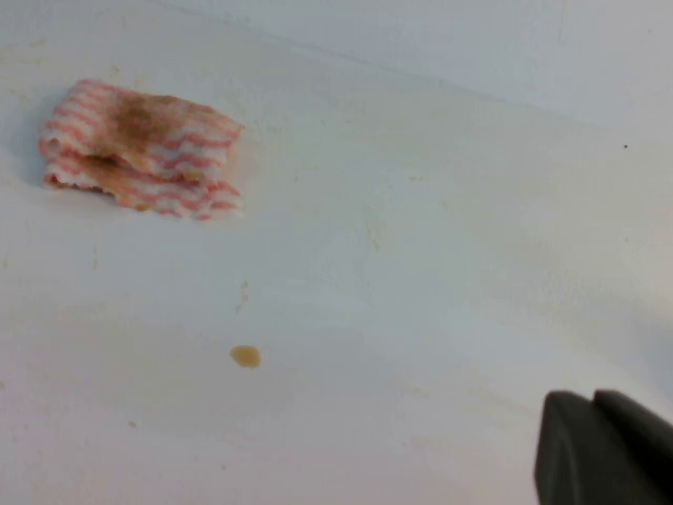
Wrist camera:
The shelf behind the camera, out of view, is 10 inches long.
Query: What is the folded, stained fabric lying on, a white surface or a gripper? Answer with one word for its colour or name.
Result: White
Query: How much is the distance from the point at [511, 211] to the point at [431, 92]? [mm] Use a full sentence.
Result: Measured point to point, the point at [511, 211] and the point at [431, 92] are 161 millimeters apart.
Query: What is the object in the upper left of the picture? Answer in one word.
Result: Cloth
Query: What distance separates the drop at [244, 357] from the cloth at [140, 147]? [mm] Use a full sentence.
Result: The actual distance between the drop at [244, 357] and the cloth at [140, 147] is close to 160 millimeters.
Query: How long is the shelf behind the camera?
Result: 10 inches
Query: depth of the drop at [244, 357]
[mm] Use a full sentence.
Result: Measured from the camera, the drop at [244, 357] is 305 millimeters away.
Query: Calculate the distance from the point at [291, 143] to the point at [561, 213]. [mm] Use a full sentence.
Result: A straight line from the point at [291, 143] to the point at [561, 213] would be 202 millimeters long.
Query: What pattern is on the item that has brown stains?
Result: It has wavy reddish-pink stripes on a whitish background.
